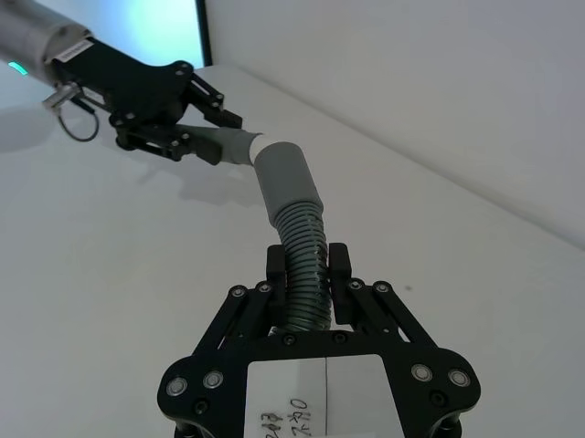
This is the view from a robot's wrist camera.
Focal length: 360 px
(1) Give the depth of the point at (338, 36) relative to the camera. Use a full sentence.
Solution: The camera depth at the point at (338, 36) is 46.4cm.
(2) Give the depth of the point at (547, 268) relative to the camera. Use a full sentence.
Solution: The camera depth at the point at (547, 268) is 29.5cm.
(3) Give the depth of the point at (232, 137) relative to the camera. Use a full sentence.
Solution: The camera depth at the point at (232, 137) is 25.2cm.
(4) Give the depth of the point at (567, 46) relative to the camera. Use a full sentence.
Solution: The camera depth at the point at (567, 46) is 29.0cm.
(5) Give the depth of the point at (540, 37) relative to the camera. Use a full sentence.
Solution: The camera depth at the point at (540, 37) is 30.1cm.
(6) Give the depth of the point at (567, 179) relative to the camera. Use a full sentence.
Solution: The camera depth at the point at (567, 179) is 32.9cm.
